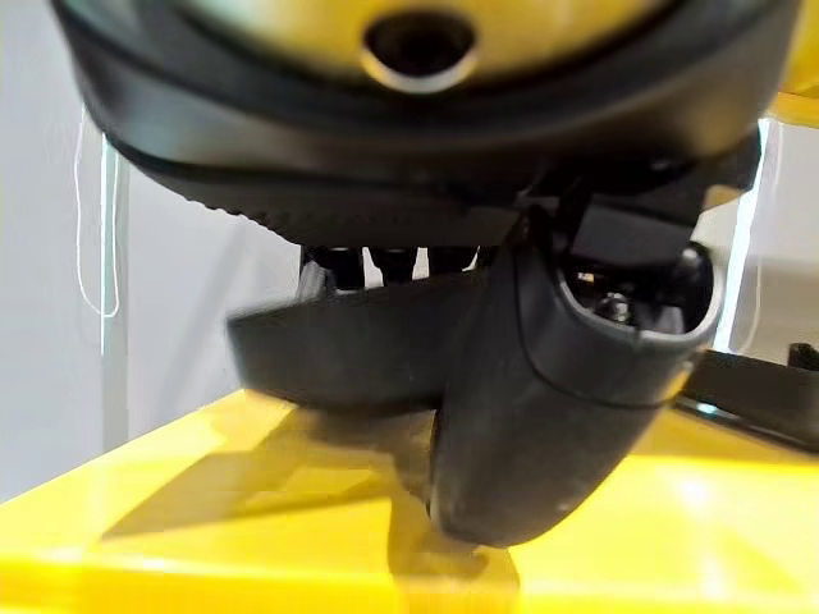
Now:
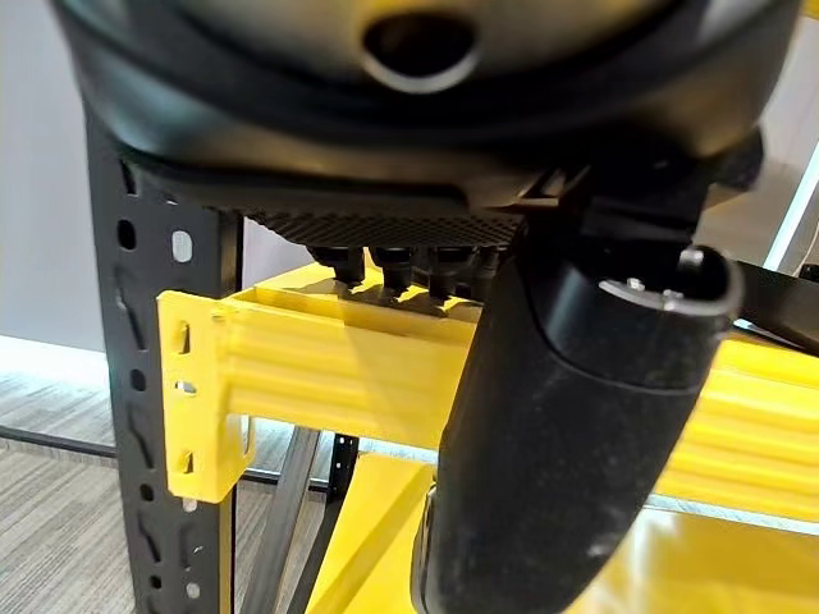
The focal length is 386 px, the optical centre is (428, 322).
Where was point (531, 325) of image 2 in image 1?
on the gripper
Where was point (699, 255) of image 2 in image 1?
on the gripper
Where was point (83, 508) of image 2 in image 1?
out of view
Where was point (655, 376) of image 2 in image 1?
on the gripper
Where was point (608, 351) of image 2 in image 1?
on the gripper
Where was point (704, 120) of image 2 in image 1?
on the gripper
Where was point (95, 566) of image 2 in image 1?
out of view
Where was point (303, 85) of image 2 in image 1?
on the gripper
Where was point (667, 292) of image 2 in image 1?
on the gripper
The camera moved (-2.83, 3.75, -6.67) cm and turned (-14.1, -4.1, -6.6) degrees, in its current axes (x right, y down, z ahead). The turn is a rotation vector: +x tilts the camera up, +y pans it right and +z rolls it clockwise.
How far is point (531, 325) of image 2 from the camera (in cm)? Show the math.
Same point in image 1: it moves with the camera, so can't triangulate
Estimated depth ≈ 6.8 cm
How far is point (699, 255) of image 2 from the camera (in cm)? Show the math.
Same point in image 1: it moves with the camera, so can't triangulate
Estimated depth ≈ 6.4 cm
